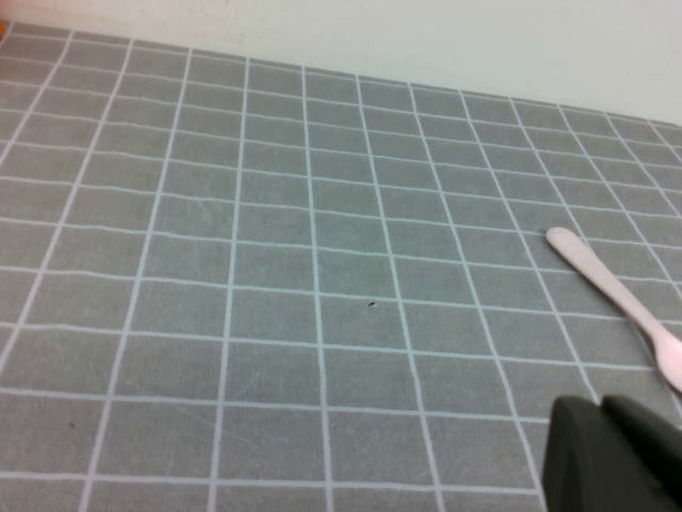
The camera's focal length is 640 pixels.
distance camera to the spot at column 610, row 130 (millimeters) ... 584
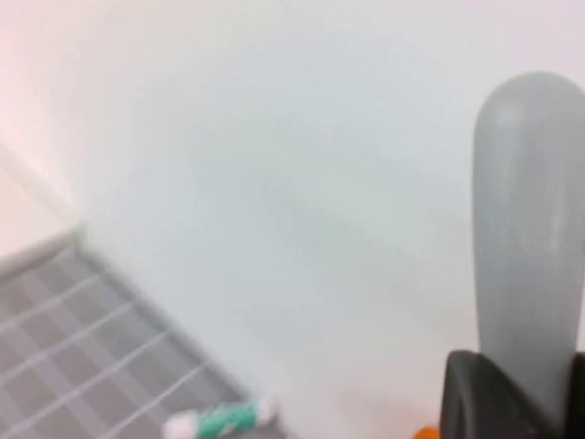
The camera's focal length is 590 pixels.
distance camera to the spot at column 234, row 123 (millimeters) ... 421
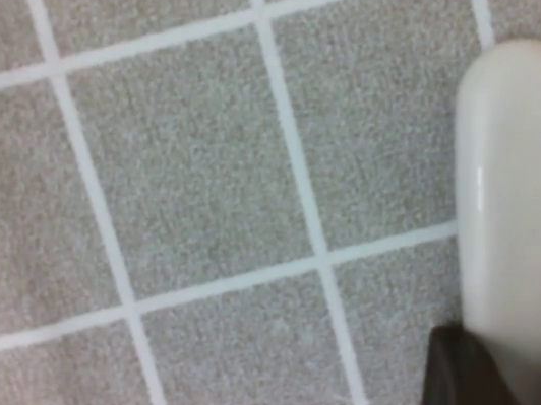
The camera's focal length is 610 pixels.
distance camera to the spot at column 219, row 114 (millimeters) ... 118
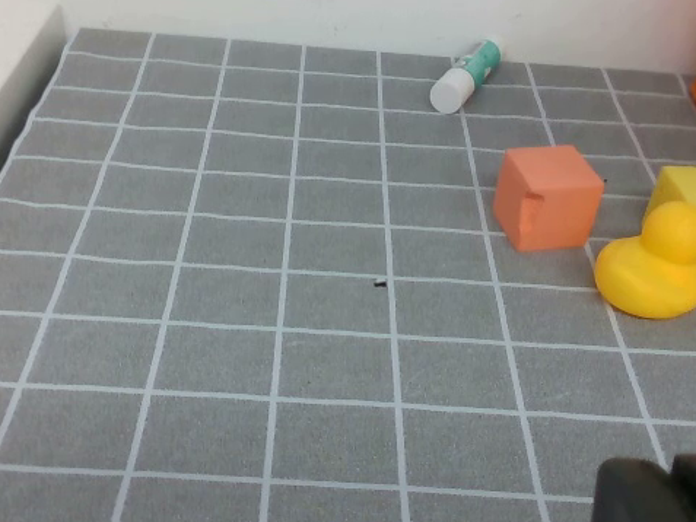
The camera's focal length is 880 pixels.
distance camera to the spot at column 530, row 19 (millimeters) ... 628
